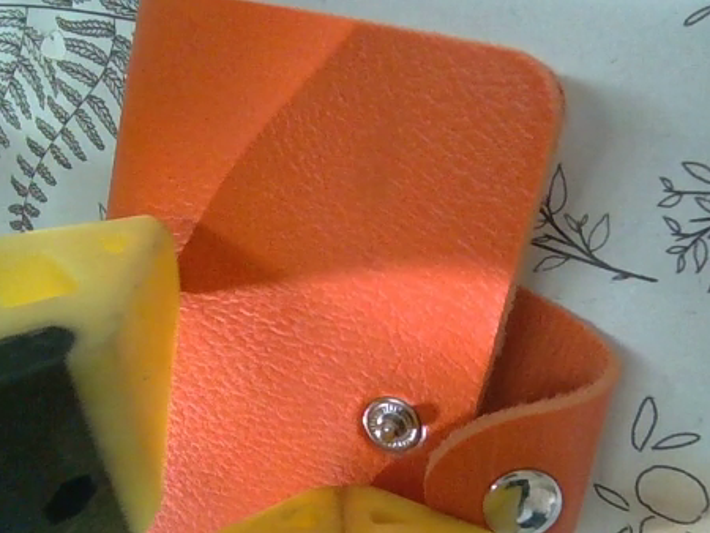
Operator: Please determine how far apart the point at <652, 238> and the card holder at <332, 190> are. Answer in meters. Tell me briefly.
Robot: The distance is about 0.043 metres.
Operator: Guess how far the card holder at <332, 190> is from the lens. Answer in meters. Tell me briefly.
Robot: The card holder at <332, 190> sits about 0.086 metres away.
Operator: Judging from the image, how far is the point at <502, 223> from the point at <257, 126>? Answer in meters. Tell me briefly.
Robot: roughly 0.037 metres
